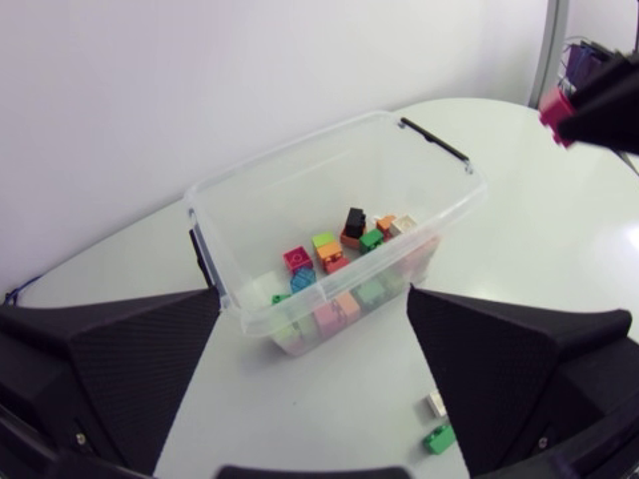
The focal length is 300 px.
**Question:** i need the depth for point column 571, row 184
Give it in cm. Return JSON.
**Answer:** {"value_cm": 50.4}

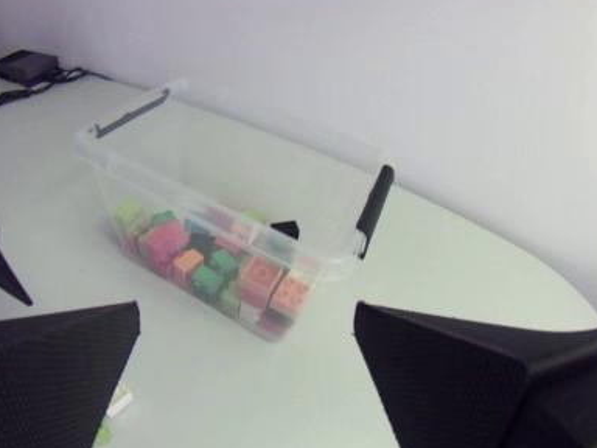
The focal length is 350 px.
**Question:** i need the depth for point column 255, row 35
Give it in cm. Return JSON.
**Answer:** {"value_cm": 58.9}

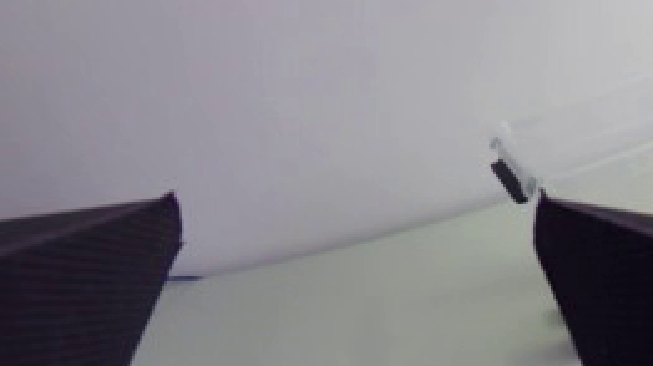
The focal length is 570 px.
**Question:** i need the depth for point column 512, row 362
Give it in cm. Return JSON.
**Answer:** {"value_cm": 45.9}

